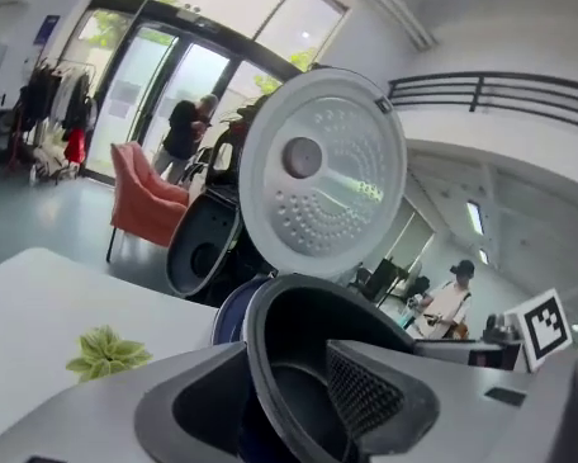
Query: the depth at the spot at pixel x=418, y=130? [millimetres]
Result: Depth: 1956 mm.
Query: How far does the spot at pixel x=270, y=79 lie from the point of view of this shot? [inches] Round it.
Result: I'd say 96 in.
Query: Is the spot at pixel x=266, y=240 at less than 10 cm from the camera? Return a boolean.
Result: false
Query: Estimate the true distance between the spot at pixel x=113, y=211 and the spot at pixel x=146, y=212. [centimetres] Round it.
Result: The distance is about 30 cm.
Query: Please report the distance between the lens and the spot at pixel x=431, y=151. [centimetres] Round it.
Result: I'd estimate 234 cm.
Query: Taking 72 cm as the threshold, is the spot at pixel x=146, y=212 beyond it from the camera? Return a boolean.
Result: true
